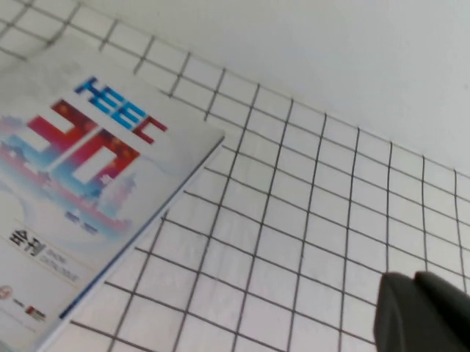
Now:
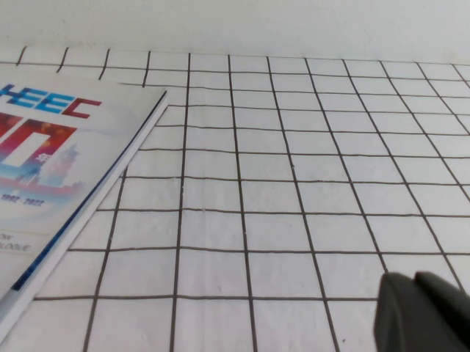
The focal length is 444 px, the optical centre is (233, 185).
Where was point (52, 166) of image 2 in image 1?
[111, 192]
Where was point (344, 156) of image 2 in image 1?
[348, 261]
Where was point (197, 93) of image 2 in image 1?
[251, 142]
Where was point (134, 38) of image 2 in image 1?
[216, 57]
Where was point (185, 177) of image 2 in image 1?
[212, 237]
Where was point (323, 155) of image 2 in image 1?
[331, 253]
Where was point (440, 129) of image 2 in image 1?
[438, 257]
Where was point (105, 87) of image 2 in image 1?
[174, 109]
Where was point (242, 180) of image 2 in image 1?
[256, 257]
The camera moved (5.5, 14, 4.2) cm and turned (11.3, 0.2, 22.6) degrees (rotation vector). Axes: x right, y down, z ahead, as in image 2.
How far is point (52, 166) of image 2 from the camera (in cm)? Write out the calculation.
Match in image 1: (111, 192)
Lens distortion: small
With the camera's turn undone = (111, 192) rotated by (-11.3, -0.2, -22.6) degrees = (135, 328)
Parallax in y = 328 − 166 = 162 px
Pixels from centre = 328 − 185 = 143 px
Depth = (focal length × move down − pixels from centre × move ahead) / parallax = (444 × 14 − 143 × 4.2) / 162 = (6216 − 600.6) / 162 = 5615.4 / 162 = 34.7 cm
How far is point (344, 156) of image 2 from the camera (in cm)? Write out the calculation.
Match in image 1: (348, 261)
Lens distortion: small
With the camera's turn undone = (348, 261) rotated by (-11.3, -0.2, -22.6) degrees = (390, 300)
Parallax in y = 300 − 156 = 144 px
Pixels from centre = 300 − 185 = 115 px
Depth = (focal length × move down − pixels from centre × move ahead) / parallax = (444 × 14 − 115 × 4.2) / 144 = (6216 − 483) / 144 = 5733 / 144 = 39.8 cm
